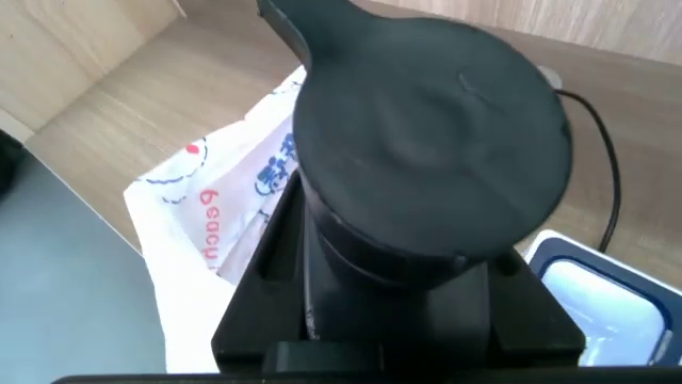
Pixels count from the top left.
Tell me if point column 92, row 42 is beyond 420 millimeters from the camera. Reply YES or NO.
YES
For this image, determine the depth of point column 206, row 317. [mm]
238 millimeters
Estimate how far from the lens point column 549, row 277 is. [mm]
224 millimeters
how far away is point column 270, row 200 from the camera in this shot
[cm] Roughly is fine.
35 centimeters
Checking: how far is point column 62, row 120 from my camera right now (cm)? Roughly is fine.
54 centimeters
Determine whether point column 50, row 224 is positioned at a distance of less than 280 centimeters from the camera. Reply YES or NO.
YES
